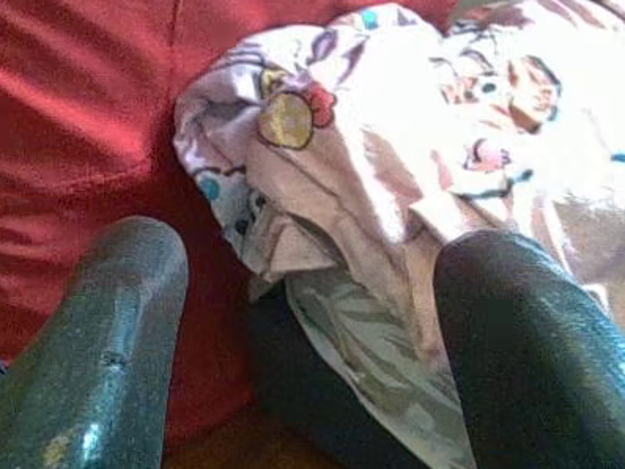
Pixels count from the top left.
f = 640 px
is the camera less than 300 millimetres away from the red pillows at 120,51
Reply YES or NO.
NO

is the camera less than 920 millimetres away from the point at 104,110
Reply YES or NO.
YES

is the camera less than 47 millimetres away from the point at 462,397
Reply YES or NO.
NO

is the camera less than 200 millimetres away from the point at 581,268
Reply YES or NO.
NO

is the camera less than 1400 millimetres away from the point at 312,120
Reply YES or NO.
YES

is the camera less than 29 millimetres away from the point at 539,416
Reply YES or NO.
NO

